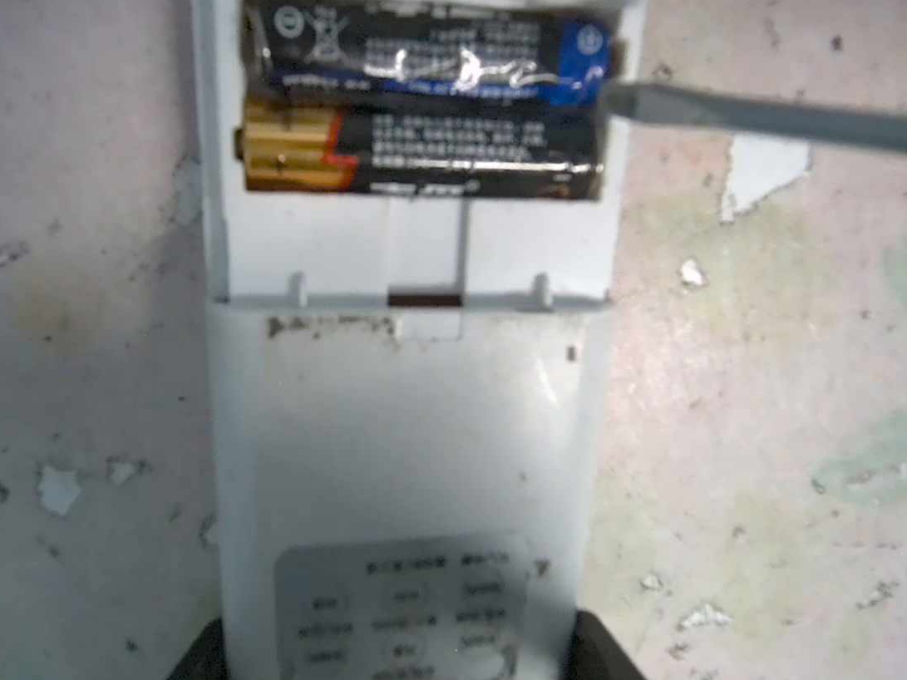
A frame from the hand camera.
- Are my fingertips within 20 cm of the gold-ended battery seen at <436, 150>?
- Yes
